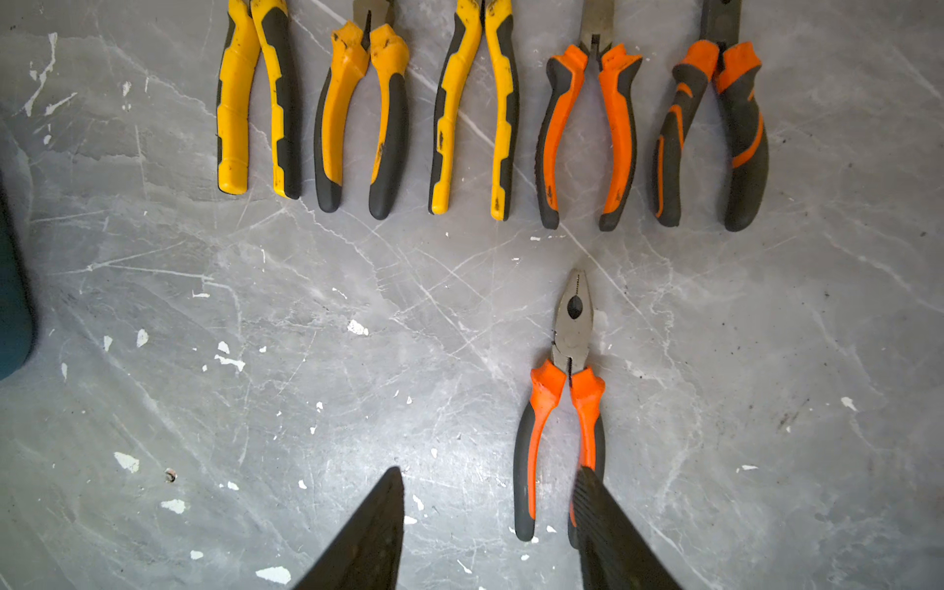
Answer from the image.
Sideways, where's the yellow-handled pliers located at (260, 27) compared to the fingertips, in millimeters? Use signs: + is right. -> -142
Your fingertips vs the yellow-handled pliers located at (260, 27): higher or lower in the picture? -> lower
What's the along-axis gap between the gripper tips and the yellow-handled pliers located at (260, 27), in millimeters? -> 193
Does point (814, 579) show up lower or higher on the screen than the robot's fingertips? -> lower
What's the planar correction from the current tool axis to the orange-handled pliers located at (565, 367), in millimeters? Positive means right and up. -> (+49, -37)
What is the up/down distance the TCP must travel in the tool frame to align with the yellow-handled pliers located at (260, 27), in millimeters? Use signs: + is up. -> +136
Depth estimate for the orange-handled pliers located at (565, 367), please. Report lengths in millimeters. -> 199
